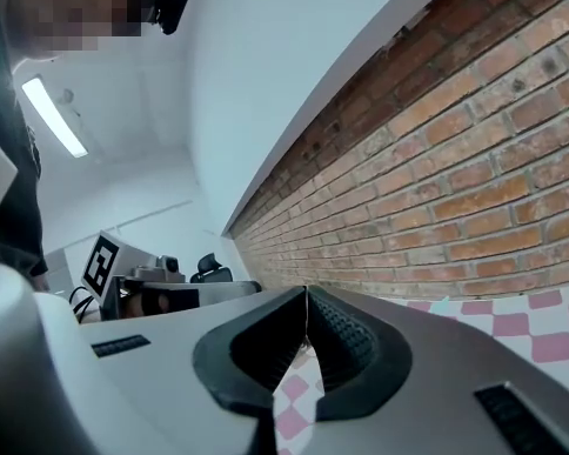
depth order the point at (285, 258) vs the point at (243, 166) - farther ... the point at (285, 258)
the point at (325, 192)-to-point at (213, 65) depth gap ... 12 centimetres
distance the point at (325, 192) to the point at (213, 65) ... 103 centimetres
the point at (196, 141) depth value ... 188 centimetres
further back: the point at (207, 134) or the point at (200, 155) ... the point at (200, 155)
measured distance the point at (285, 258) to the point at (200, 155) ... 158 centimetres
